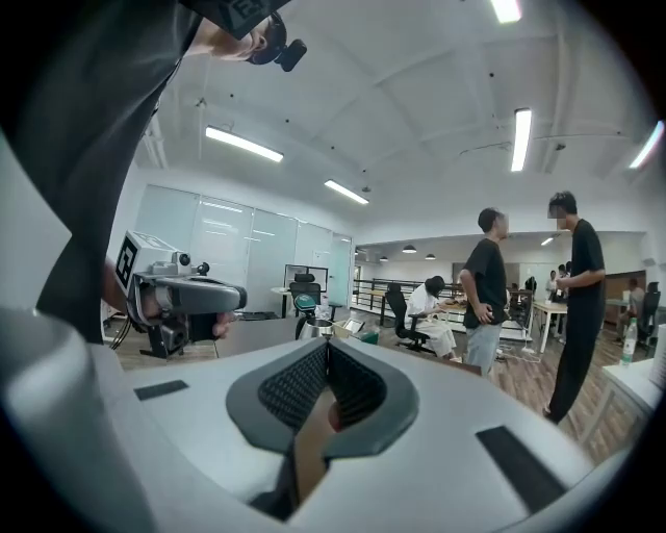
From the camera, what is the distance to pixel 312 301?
62.1 centimetres

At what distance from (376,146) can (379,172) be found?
34.69 inches

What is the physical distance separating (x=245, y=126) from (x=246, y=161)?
86.1 centimetres

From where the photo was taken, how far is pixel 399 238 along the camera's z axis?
4138 millimetres

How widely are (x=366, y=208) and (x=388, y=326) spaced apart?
143.78 inches

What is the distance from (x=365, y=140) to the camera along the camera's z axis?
8.704 feet

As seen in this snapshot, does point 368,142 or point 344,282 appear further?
point 344,282

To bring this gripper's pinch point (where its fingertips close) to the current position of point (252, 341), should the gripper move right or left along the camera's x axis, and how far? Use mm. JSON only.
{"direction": "left", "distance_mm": 390}

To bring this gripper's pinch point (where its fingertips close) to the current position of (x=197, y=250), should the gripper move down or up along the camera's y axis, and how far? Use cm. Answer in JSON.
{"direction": "up", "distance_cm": 28.8}

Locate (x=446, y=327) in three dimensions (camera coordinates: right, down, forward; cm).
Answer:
(151.9, 83.9, 169.3)

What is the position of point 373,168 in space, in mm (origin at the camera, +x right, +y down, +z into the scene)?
(1057, -2339, 3473)

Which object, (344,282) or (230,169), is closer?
(230,169)

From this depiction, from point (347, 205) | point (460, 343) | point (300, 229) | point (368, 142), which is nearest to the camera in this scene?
point (460, 343)

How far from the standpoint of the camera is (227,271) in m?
2.789

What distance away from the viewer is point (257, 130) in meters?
2.273

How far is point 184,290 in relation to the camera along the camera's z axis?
0.119 meters

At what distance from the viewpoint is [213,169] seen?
8.200 feet

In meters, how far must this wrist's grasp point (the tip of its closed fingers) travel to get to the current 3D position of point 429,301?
2.243

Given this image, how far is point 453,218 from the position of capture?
3.123m

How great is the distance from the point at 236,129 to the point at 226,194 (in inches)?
50.59

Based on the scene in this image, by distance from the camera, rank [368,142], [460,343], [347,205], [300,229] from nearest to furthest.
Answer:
[460,343] → [368,142] → [300,229] → [347,205]

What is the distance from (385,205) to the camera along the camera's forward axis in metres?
4.508

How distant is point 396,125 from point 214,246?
4.070 m

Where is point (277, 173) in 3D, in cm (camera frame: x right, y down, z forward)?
(-126.4, -215.0, 338.1)

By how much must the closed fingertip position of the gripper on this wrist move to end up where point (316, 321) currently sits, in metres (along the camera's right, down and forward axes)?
(-0.042, 0.164, 0.459)

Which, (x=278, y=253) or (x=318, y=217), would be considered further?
(x=318, y=217)

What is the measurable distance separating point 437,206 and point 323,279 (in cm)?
337.8
